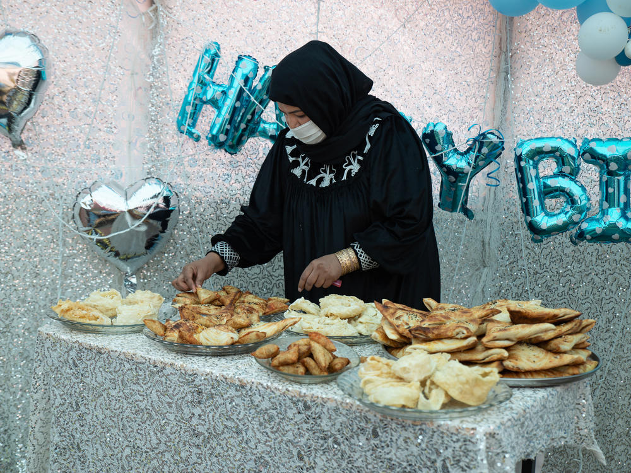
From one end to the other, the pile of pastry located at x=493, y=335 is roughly 0.46m.
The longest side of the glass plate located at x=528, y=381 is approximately 0.45m.
